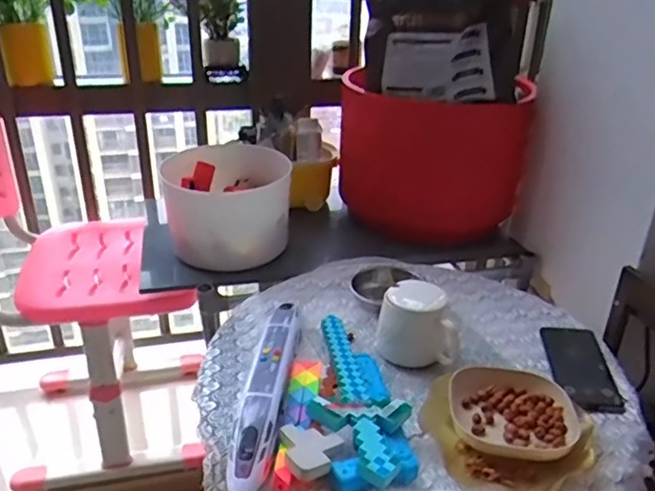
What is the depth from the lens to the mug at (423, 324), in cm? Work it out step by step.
Opposite edges: (417, 279), (417, 368)
Real size parallel to the image plane ≈ 12.3 cm
Size in the image = 368 − 279 = 89 px
Focal length ≈ 580 px
Depth = focal length × real size ÷ size in the image = 580 × 12.3 ÷ 89 = 80.2 cm
